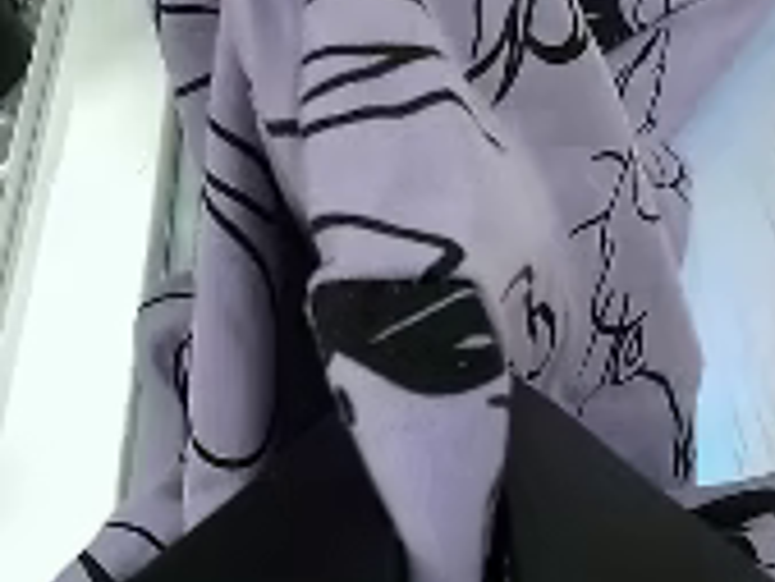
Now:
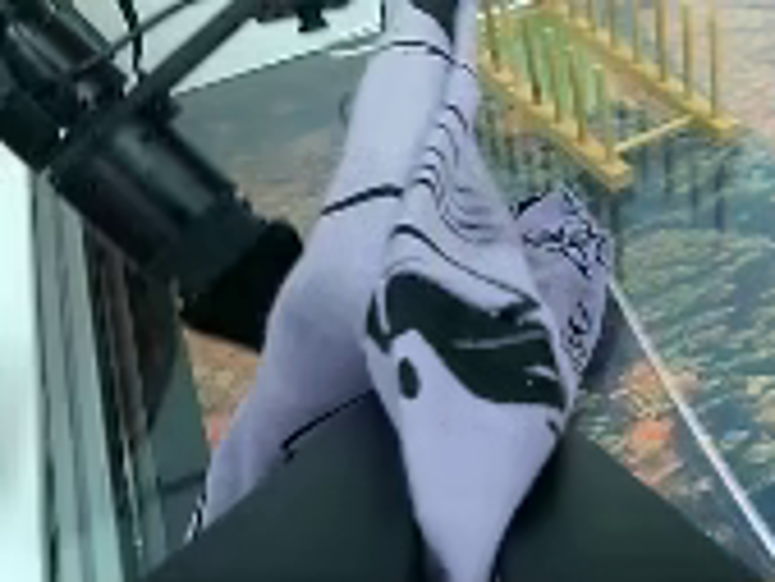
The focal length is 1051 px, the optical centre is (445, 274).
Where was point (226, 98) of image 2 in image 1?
out of view
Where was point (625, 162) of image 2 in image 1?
out of view
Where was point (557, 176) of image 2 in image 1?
out of view
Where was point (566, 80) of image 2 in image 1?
out of view
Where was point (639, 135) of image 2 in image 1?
out of view
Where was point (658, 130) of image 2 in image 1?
out of view
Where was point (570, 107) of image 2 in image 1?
out of view
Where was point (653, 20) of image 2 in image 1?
out of view
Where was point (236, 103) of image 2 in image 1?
out of view
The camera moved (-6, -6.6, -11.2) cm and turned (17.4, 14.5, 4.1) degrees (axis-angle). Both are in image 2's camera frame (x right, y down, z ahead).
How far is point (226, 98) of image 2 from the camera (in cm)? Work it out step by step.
Match in image 1: out of view, so can't triangulate
Depth ≈ 113.0 cm
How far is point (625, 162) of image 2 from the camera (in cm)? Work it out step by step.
Match in image 1: out of view, so can't triangulate
Depth ≈ 89.8 cm
